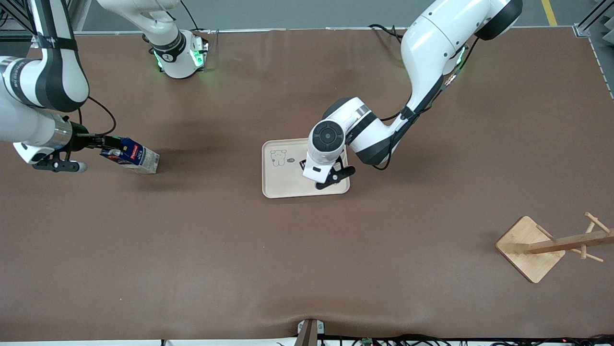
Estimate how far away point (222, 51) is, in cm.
133.2
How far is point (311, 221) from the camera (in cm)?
106.8
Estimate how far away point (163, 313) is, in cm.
97.8
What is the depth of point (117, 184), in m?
1.131
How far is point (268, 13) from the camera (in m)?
2.458
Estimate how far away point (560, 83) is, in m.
1.252
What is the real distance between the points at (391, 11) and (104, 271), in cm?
248.1
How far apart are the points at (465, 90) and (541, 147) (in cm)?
33.9
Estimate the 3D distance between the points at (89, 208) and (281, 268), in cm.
70.7
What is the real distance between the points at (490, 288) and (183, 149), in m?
1.141
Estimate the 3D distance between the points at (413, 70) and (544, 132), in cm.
83.4
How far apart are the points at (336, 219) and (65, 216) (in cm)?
93.6
